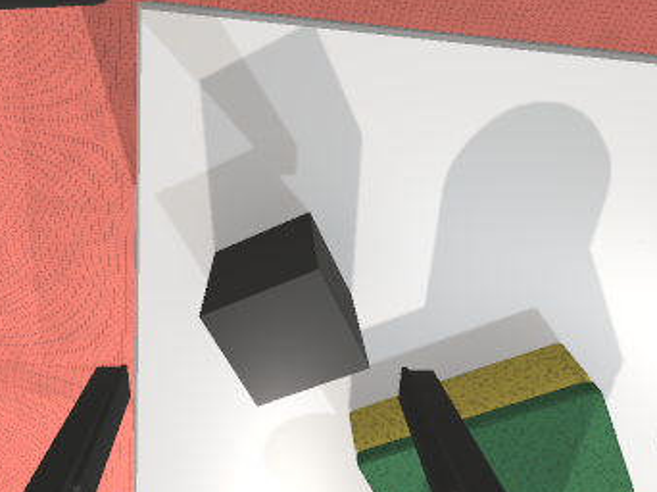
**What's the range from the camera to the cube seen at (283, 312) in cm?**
15.3 cm

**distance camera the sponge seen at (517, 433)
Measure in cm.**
20.6 cm

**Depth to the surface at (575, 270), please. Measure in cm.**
20.6 cm

